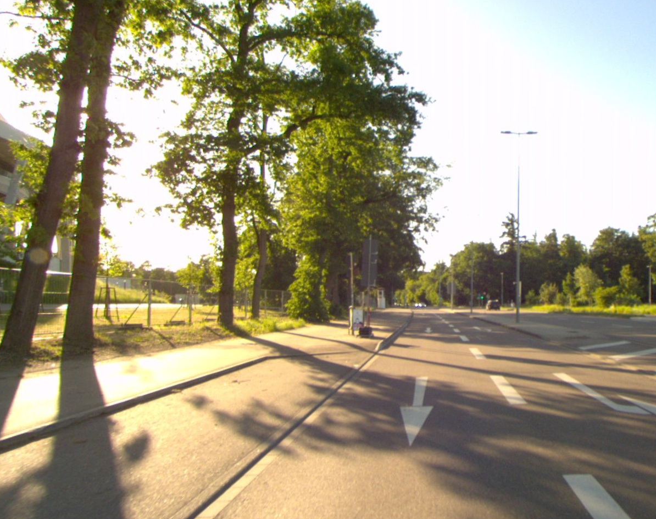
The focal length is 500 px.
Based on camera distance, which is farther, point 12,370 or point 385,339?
point 385,339

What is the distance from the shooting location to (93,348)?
46.7 ft

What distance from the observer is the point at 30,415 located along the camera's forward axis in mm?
7379

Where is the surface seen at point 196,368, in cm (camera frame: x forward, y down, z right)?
(1183, 243, -274)

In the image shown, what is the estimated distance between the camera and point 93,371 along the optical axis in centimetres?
1133

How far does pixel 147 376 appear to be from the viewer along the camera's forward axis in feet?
34.8

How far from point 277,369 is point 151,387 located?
3.41m

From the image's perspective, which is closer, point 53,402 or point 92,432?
point 92,432

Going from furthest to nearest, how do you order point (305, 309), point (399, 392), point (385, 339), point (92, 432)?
point (305, 309)
point (385, 339)
point (399, 392)
point (92, 432)

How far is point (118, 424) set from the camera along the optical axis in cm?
712

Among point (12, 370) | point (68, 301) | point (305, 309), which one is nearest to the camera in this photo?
point (12, 370)

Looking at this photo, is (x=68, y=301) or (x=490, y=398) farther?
(x=68, y=301)

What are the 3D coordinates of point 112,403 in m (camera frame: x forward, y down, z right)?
(8.07, 2.15, -3.02)

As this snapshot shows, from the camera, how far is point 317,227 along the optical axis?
1317 inches

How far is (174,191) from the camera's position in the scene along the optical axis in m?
21.8

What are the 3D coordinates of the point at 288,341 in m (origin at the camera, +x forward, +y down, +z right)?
(18.34, 2.93, -1.22)

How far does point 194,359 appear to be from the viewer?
13.2 metres

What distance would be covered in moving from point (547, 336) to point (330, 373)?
437 inches

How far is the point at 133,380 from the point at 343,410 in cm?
448

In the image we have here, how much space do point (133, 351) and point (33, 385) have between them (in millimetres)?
4650

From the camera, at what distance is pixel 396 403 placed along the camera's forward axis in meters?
8.14

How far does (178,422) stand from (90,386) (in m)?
3.13

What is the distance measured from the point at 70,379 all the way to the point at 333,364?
5.64m
